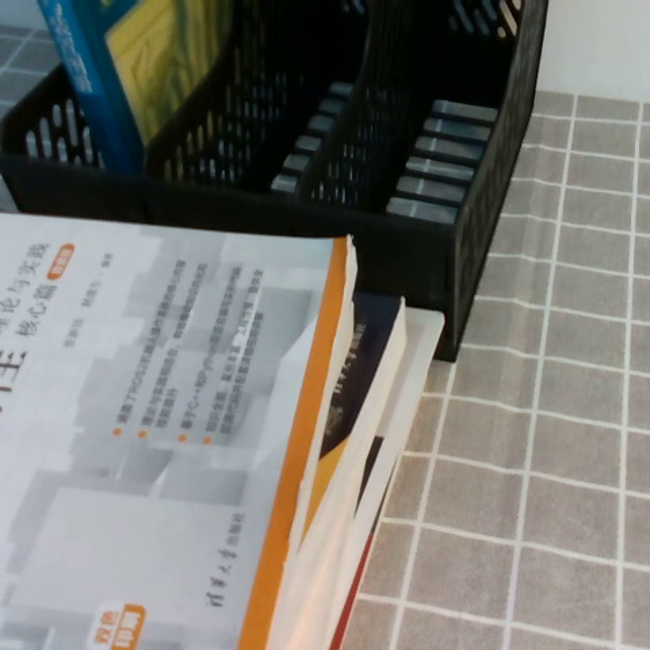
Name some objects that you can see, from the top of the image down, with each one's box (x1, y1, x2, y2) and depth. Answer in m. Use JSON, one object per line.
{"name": "black plastic file organizer", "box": [0, 0, 547, 359], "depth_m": 0.555}
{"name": "blue and yellow book", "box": [38, 0, 233, 173], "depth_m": 0.471}
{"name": "white paperback book", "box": [0, 215, 355, 650], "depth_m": 0.287}
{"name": "dark blue book", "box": [307, 294, 404, 527], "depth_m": 0.350}

